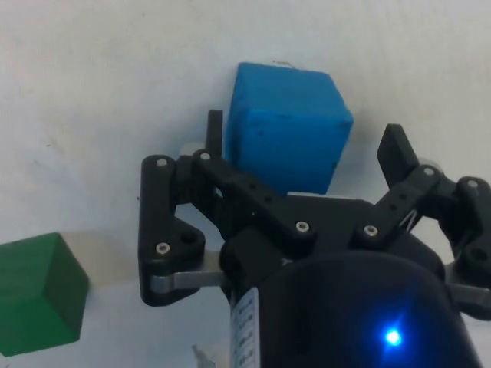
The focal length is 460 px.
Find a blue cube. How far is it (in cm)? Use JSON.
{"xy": [288, 126], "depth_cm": 20.8}
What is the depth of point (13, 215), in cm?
28.4
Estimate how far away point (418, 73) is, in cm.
25.8
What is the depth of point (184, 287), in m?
0.149
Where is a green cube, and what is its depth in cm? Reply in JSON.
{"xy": [38, 295], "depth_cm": 26.1}
